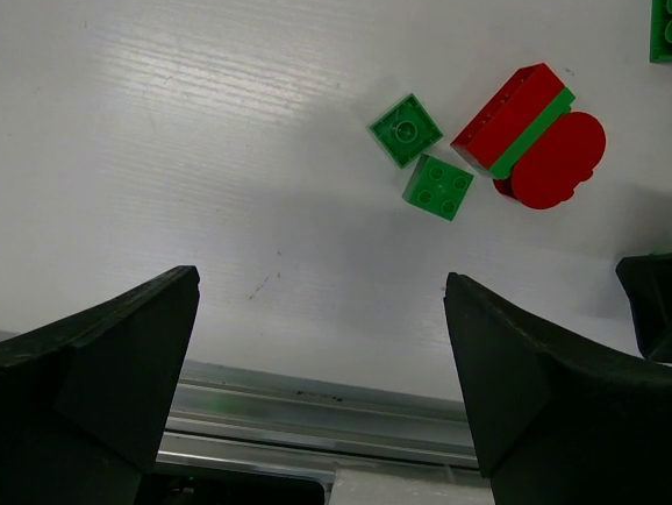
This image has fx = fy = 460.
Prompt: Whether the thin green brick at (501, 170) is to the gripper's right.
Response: yes

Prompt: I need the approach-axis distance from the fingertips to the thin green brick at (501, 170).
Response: 4.6 in

